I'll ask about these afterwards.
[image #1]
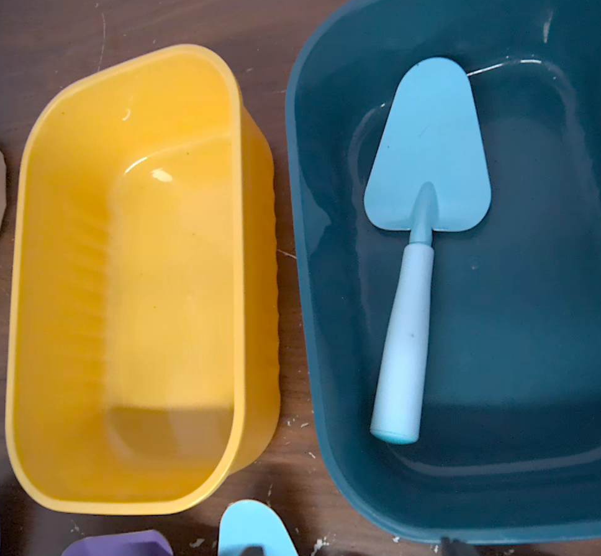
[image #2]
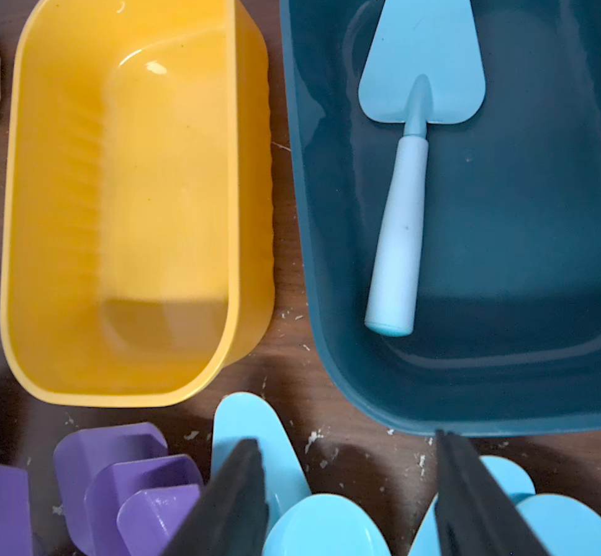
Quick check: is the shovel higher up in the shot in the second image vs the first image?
yes
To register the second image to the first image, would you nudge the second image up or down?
down
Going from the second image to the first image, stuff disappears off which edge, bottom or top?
bottom
